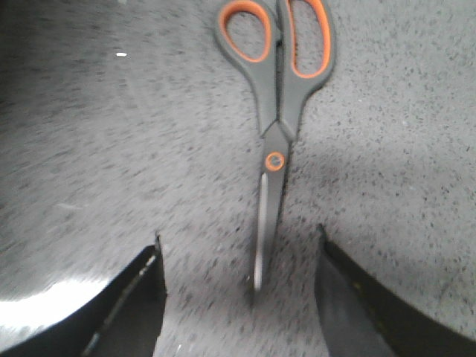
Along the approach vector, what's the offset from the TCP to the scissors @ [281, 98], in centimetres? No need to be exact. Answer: 13
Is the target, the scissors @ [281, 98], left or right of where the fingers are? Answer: right
